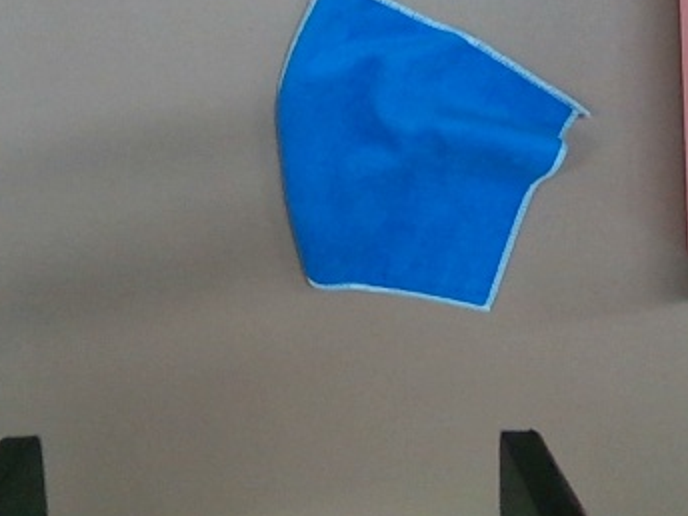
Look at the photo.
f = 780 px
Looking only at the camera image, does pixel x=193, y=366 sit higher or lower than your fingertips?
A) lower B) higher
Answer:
B) higher
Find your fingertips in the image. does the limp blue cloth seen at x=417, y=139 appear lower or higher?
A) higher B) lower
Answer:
A) higher
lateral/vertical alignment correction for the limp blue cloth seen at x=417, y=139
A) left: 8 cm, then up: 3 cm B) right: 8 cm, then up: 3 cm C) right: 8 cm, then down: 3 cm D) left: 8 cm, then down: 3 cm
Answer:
B) right: 8 cm, then up: 3 cm
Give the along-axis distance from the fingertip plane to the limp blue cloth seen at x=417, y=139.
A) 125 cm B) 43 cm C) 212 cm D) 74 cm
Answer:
B) 43 cm
